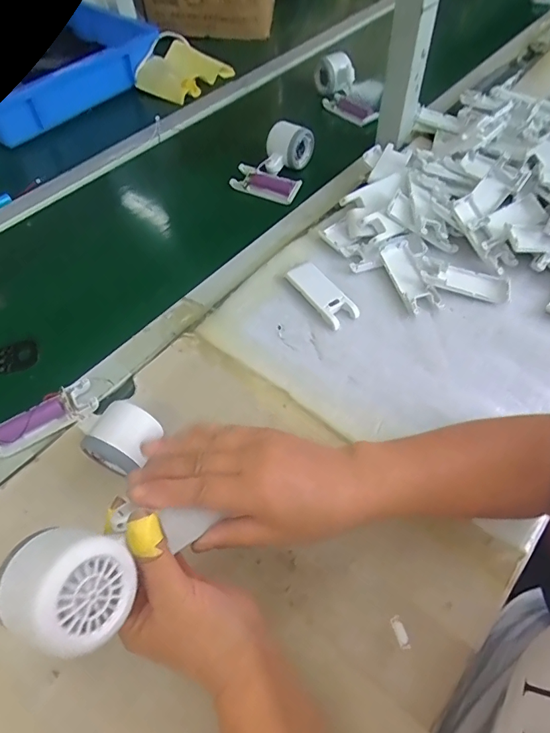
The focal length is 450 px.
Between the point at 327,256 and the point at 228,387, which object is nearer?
the point at 228,387

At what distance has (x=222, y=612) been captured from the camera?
0.875ft

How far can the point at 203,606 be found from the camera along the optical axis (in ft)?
0.87

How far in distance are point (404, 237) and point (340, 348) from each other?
0.18 metres

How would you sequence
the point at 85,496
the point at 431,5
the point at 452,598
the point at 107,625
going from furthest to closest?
the point at 431,5 > the point at 85,496 > the point at 452,598 > the point at 107,625

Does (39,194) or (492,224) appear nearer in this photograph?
(492,224)

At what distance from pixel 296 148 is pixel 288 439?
1.727 feet

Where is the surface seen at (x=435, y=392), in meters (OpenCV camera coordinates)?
(0.167, 0.027, 0.468)

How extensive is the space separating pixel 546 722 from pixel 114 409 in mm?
369

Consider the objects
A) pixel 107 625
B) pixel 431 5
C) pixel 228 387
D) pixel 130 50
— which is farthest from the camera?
pixel 130 50

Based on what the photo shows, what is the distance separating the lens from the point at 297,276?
1.755 feet

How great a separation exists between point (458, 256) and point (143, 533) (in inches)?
18.95

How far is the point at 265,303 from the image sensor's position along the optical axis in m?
0.54

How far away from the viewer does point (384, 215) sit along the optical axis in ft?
1.87

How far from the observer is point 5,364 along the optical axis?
50.9cm

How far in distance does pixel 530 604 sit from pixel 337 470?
1.044 feet

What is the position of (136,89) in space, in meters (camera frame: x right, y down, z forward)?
(-0.266, -0.532, 0.863)

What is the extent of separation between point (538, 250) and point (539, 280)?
0.128 feet

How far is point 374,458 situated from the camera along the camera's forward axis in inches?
12.64

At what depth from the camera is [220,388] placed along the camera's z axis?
475 millimetres

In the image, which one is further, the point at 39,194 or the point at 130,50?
the point at 130,50

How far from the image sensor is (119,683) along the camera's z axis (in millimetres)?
338

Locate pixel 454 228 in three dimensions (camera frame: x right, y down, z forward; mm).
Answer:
(225, -173, 562)
